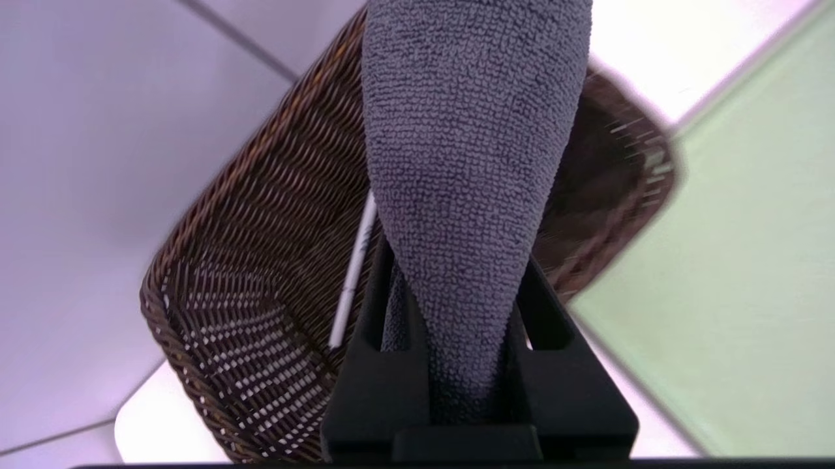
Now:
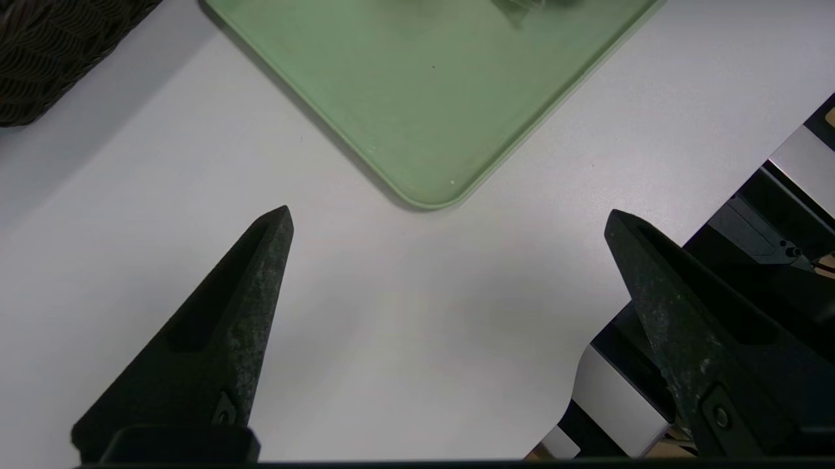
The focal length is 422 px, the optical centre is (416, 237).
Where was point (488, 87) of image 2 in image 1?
out of view
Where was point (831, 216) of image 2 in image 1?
out of view
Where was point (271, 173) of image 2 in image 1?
out of view
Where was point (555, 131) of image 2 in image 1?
out of view
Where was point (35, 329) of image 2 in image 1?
out of view
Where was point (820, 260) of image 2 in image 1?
out of view
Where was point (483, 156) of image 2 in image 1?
out of view
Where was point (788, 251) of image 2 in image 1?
out of view
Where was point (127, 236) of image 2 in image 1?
out of view
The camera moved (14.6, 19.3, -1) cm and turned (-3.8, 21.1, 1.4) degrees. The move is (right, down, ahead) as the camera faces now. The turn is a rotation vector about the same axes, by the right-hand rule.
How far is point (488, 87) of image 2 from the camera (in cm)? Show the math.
Same point in image 1: out of view, so can't triangulate
Depth ≈ 31.8 cm
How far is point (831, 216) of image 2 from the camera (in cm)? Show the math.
Same point in image 1: out of view, so can't triangulate
Depth ≈ 40.3 cm
